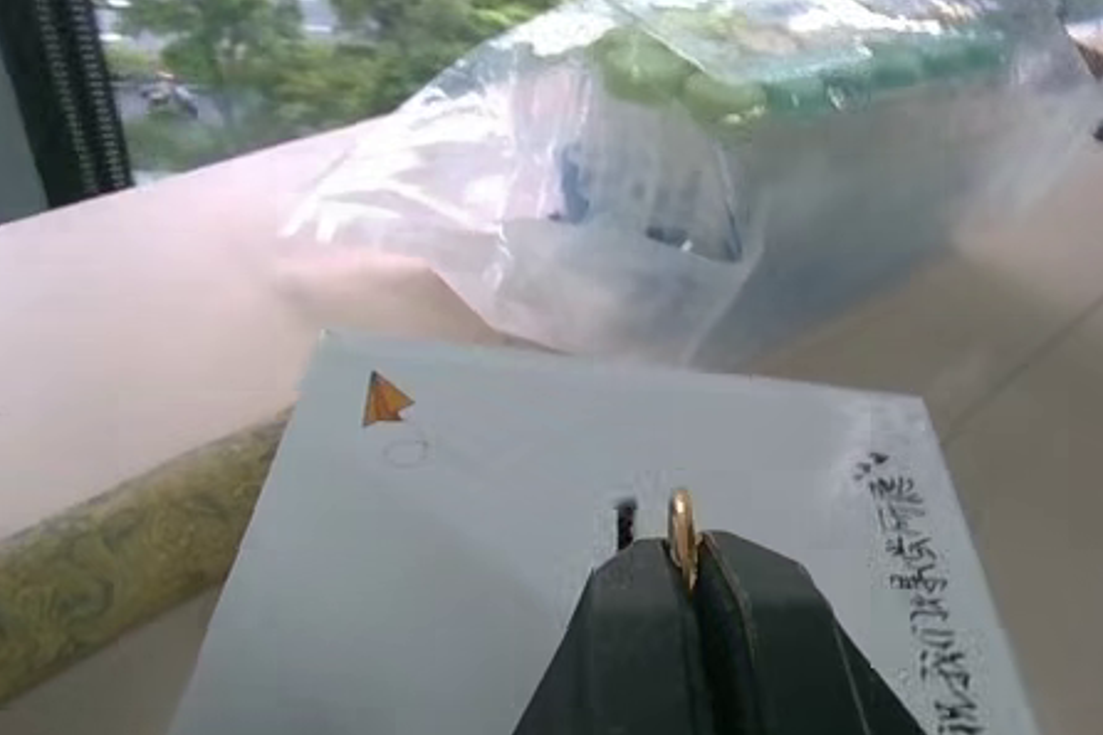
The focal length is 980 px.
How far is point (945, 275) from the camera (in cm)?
52.0
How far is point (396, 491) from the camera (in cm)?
15.3
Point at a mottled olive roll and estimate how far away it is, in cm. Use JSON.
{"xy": [3, 622], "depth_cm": 25.5}
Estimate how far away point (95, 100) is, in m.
0.743
